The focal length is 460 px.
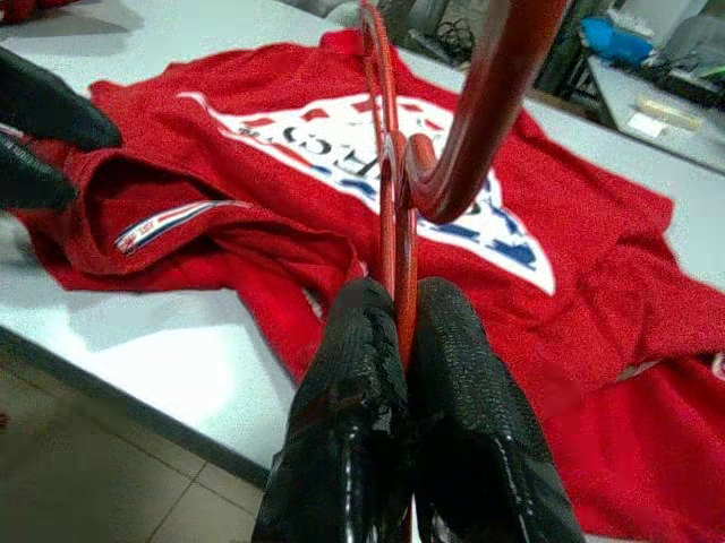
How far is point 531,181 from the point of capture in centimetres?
34.1

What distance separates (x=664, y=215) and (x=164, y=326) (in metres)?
0.452

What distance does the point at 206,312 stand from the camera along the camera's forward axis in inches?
8.32

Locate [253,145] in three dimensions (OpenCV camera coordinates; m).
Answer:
(-0.064, -0.071, 0.273)

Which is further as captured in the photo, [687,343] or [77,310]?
[687,343]

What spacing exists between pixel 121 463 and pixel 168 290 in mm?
799

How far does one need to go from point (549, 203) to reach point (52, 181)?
283mm

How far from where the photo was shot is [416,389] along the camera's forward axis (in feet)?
0.224

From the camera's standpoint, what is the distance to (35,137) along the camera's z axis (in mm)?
203

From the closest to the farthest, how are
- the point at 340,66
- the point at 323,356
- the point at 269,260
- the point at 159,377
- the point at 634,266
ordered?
the point at 323,356, the point at 159,377, the point at 269,260, the point at 634,266, the point at 340,66

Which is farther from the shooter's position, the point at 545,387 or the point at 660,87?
the point at 660,87

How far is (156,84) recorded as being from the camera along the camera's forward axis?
0.320 m

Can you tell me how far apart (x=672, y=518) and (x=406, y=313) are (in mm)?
176

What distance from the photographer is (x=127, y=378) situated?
0.178 m

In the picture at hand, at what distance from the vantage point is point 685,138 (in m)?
0.785

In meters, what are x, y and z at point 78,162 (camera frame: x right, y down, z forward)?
(-0.118, -0.043, 0.192)

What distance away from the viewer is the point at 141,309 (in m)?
0.203
